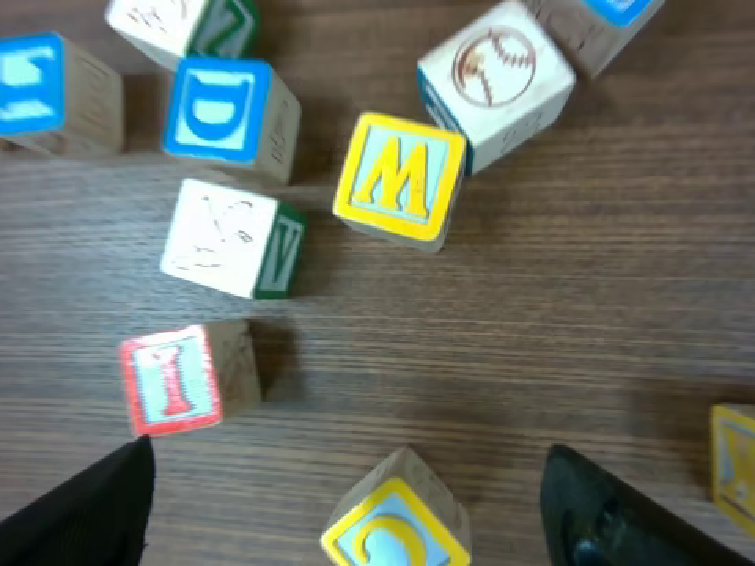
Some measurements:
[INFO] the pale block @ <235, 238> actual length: 0.041 meters
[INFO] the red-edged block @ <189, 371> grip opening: 0.040 meters
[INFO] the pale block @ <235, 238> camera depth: 0.148 meters
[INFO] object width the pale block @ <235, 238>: 0.029 meters
